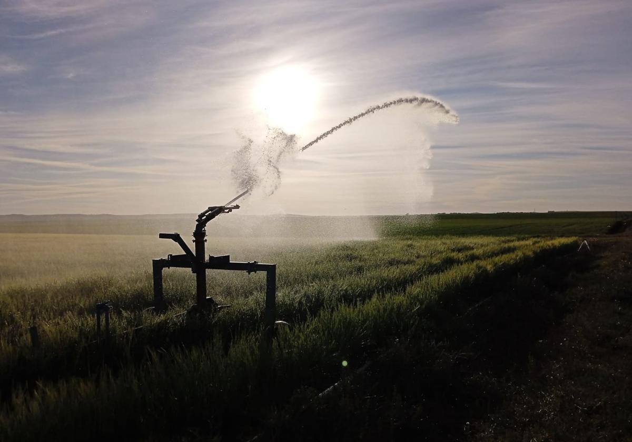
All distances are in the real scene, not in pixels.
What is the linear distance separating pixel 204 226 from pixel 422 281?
252 inches

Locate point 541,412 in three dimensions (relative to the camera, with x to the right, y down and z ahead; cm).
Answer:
(270, 230, 572)

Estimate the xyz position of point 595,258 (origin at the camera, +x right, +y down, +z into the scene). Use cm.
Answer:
(1517, 204, 2594)

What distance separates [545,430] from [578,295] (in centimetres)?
981

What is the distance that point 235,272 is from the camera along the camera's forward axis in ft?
55.8

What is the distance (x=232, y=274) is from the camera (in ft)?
53.6

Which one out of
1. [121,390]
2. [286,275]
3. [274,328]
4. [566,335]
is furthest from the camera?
[286,275]

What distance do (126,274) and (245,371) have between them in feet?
42.4

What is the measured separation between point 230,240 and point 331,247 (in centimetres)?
1870

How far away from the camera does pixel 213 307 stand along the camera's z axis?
840 centimetres

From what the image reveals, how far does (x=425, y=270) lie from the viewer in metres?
16.6

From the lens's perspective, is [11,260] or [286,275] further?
[11,260]

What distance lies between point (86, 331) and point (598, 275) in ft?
59.1

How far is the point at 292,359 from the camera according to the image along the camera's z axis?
230 inches

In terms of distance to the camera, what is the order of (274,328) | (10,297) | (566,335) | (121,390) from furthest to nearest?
(10,297), (566,335), (274,328), (121,390)

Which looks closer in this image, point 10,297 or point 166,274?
point 10,297

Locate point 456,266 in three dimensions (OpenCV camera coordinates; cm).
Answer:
(505, 164, 1717)

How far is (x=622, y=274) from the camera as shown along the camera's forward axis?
1750 cm

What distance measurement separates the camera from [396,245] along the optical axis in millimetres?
30203

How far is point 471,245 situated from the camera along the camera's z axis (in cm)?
3025

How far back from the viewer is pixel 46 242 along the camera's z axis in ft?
127

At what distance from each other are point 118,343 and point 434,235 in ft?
170

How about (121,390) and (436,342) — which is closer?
(121,390)
